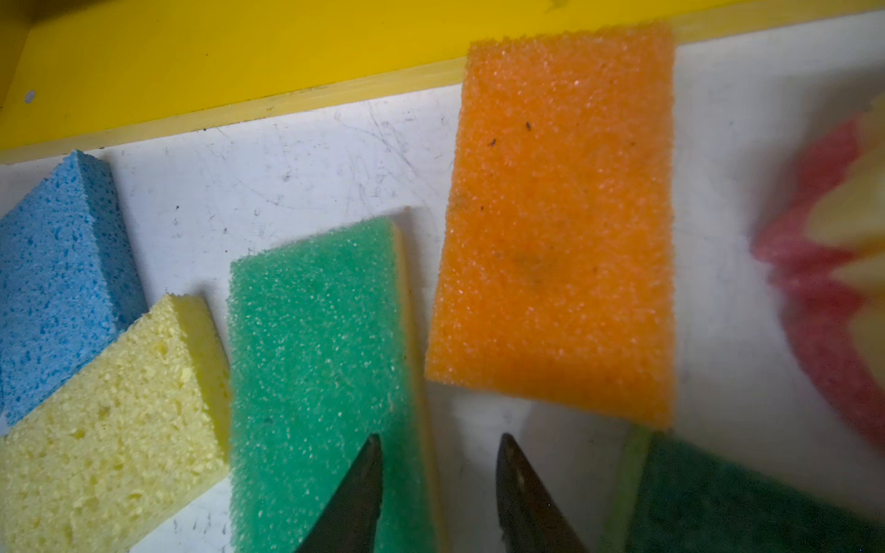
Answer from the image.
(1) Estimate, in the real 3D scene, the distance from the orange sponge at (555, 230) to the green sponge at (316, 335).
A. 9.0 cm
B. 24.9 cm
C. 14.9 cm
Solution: A.
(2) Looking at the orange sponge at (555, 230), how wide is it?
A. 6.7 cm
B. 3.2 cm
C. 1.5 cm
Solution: A.
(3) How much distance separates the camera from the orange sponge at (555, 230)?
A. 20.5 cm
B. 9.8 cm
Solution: B.
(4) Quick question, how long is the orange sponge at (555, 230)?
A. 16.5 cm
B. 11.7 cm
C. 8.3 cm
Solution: B.
